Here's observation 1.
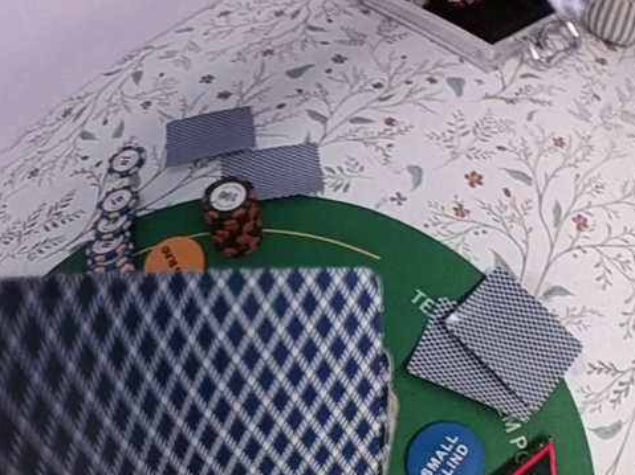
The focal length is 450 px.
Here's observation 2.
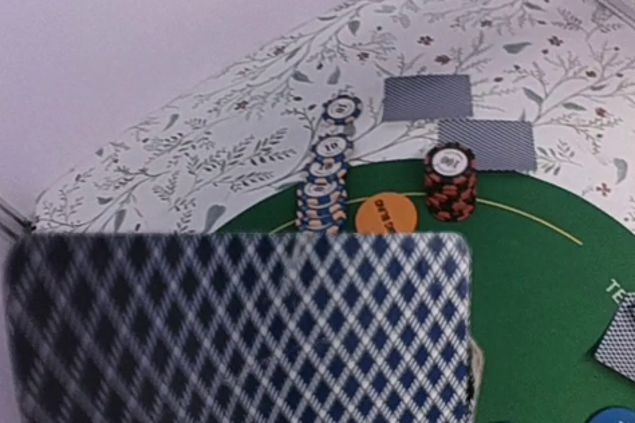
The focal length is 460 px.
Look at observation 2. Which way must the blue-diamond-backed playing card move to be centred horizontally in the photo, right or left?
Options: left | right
left

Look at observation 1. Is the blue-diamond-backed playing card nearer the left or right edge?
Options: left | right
left

